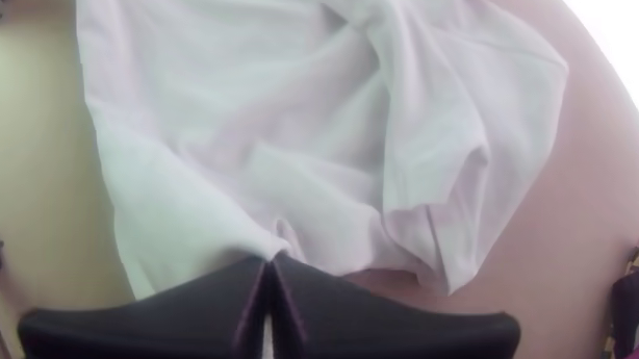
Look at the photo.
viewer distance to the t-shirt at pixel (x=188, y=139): 24.9 centimeters.
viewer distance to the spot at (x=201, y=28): 28.3 centimeters.
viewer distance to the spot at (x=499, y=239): 27.2 centimeters.
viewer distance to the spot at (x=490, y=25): 28.7 centimeters.
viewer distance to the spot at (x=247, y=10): 28.9 centimeters.
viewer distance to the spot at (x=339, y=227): 20.9 centimeters.
